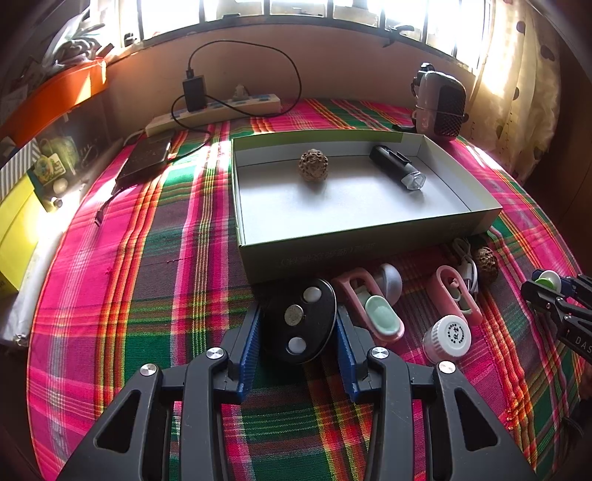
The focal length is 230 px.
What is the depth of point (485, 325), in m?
0.117
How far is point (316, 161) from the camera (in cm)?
18.8
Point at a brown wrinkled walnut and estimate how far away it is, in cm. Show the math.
Pixel: (313, 164)
Edge pixels: (298, 165), (328, 165)
Size in the image = 328 − 298 = 30 px
Actual size ≈ 2.7 cm
Depth = focal length × actual size / size in the image = 230 × 2.7 / 30 = 20.7 cm
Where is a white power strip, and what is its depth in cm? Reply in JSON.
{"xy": [258, 104], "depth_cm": 33.7}
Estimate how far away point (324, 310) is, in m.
0.108
